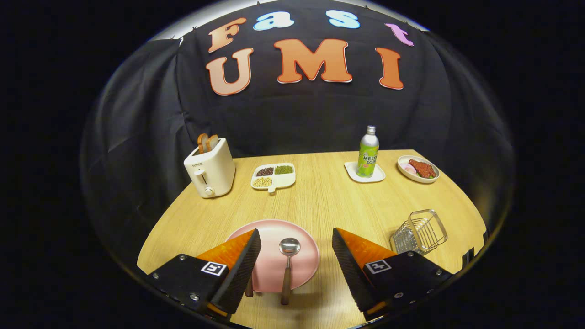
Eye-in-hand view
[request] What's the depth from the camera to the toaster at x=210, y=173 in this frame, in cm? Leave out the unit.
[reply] 40.8
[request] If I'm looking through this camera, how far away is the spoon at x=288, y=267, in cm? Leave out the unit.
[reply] 22.9
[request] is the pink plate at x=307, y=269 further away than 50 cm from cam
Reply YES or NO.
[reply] NO.
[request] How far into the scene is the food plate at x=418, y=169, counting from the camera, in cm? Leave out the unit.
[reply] 43.7
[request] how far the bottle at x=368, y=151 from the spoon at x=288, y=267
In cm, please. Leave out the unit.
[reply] 41.6
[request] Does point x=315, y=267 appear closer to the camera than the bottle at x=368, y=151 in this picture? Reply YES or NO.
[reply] YES.
